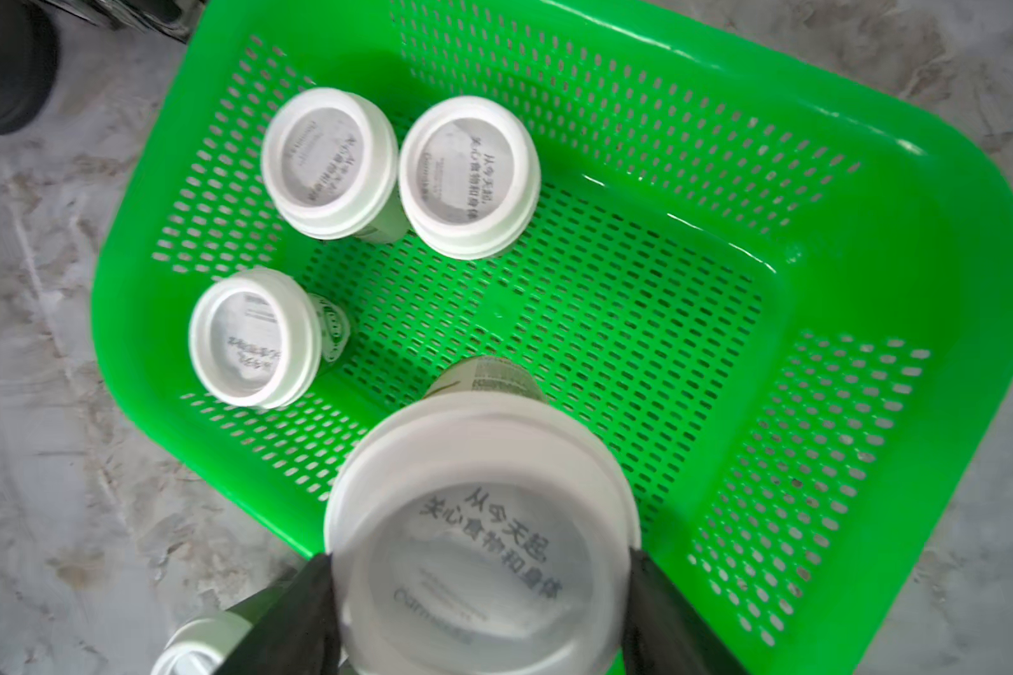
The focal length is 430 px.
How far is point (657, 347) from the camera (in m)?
0.258
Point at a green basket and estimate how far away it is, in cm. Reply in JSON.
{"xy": [760, 292], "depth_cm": 24.9}
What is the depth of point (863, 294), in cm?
19.7
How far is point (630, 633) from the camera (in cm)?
8.8
